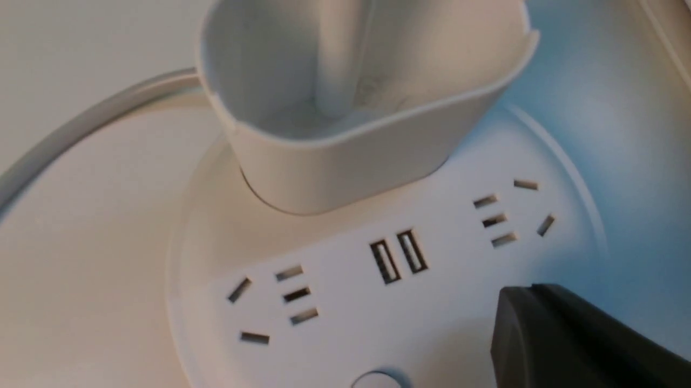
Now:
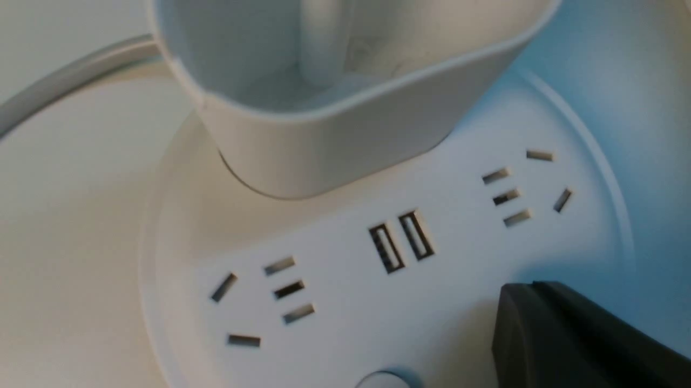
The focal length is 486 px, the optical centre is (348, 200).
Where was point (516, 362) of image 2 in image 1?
on the gripper
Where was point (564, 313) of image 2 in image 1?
on the gripper
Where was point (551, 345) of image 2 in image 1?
on the gripper
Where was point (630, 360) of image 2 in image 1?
on the gripper
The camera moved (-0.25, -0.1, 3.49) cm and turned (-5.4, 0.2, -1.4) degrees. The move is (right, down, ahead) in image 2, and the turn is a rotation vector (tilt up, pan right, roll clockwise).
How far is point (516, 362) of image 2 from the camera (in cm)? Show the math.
Same point in image 1: it moves with the camera, so can't triangulate
Depth by eye ~ 9.8 cm
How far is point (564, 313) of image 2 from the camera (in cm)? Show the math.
Same point in image 1: it moves with the camera, so can't triangulate
Depth by eye ~ 10.0 cm
